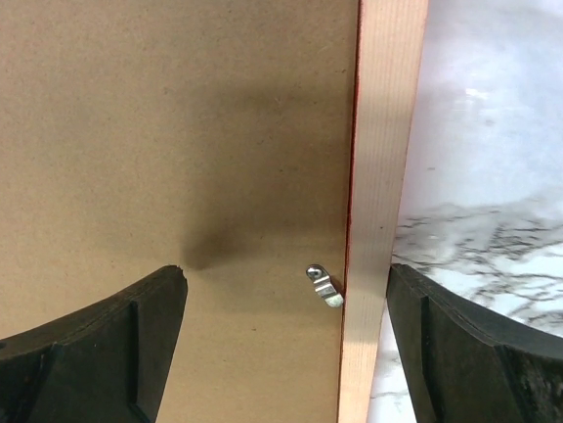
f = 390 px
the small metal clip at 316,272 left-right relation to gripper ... right
